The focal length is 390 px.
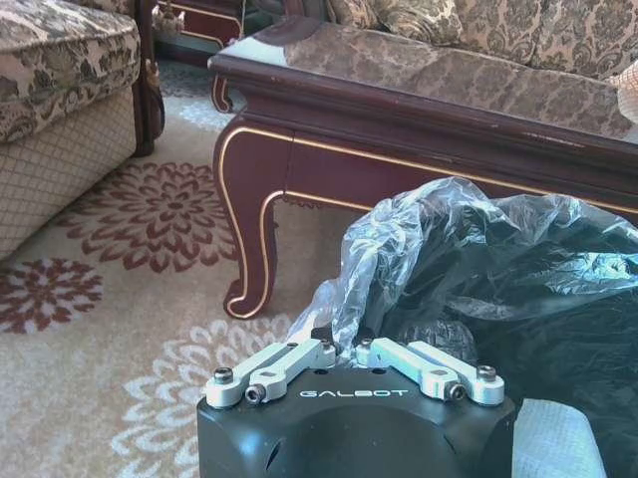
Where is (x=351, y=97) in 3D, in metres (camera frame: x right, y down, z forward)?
(0.042, -0.197, 0.524)

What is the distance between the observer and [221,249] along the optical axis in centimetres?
98.9

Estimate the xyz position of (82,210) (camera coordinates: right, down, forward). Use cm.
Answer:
(-61.5, -8.8, 100.8)

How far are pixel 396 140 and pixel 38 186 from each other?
73.8 centimetres

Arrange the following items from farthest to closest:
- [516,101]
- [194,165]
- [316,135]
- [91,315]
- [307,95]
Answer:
[194,165]
[91,315]
[516,101]
[316,135]
[307,95]

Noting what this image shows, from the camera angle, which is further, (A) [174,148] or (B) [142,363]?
(A) [174,148]

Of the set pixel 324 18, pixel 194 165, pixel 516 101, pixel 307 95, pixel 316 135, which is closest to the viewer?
pixel 307 95

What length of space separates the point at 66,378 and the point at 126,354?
9.4cm

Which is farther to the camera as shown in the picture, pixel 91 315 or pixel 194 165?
pixel 194 165

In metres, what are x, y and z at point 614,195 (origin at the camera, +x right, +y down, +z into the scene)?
(0.460, -0.076, 0.607)

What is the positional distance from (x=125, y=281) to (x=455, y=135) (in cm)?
71.0

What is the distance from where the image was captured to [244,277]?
0.754 meters

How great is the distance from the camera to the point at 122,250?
0.915m

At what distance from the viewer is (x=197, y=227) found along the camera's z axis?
104.6cm

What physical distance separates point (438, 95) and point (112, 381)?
683 millimetres

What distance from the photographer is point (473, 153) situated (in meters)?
0.582

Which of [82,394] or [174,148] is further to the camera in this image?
[174,148]

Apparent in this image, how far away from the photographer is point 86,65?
0.779 m

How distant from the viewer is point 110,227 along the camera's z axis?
3.199 feet

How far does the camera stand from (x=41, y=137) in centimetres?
78.8

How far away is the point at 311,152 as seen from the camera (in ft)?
1.975

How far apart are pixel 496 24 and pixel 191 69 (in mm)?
1698

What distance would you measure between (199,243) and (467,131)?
2.277ft
